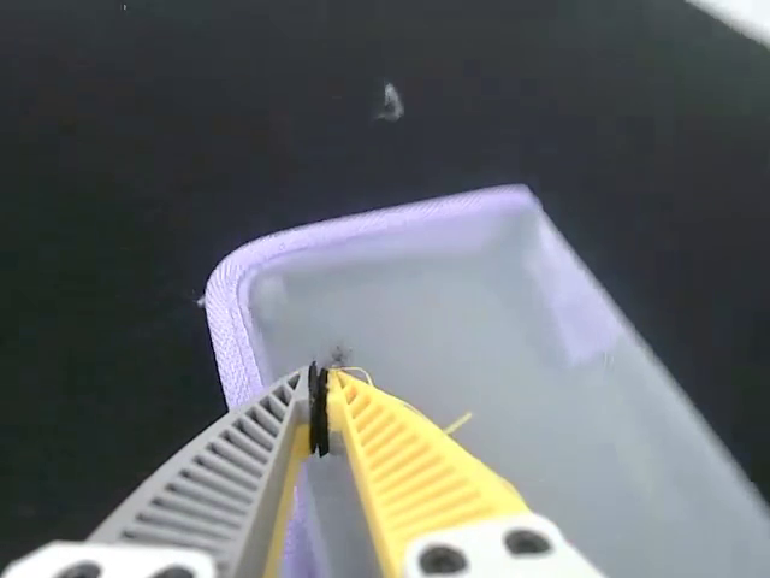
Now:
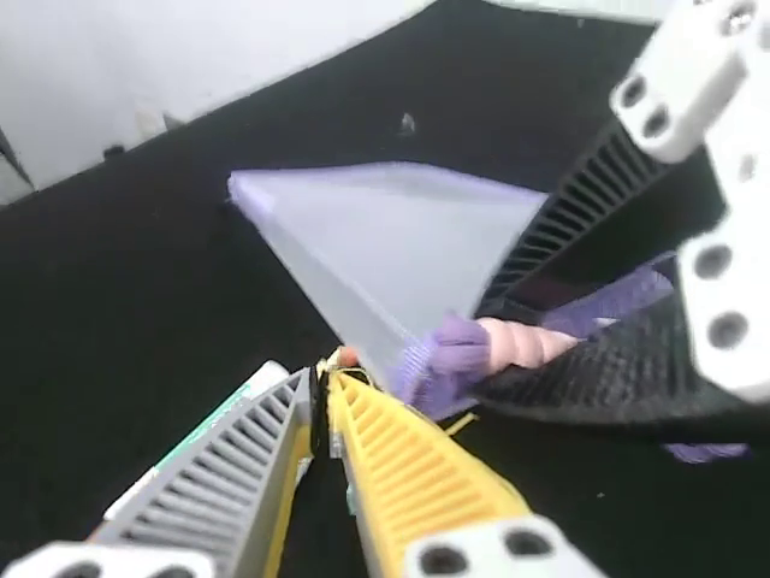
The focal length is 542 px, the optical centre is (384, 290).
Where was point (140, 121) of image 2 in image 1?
out of view
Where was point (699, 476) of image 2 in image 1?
out of view
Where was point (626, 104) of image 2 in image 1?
moved
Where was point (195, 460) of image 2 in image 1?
on the gripper
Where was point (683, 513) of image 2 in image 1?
out of view
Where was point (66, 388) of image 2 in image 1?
out of view
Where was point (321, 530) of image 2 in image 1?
out of view
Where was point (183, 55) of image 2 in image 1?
out of view
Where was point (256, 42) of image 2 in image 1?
out of view
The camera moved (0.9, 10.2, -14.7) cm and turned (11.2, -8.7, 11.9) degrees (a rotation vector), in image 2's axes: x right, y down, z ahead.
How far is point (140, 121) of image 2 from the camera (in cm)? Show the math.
Same point in image 1: out of view, so can't triangulate
Depth by eye ~ 150.0 cm
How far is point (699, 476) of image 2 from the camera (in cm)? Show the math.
Same point in image 1: out of view, so can't triangulate
Depth by eye ~ 19.4 cm
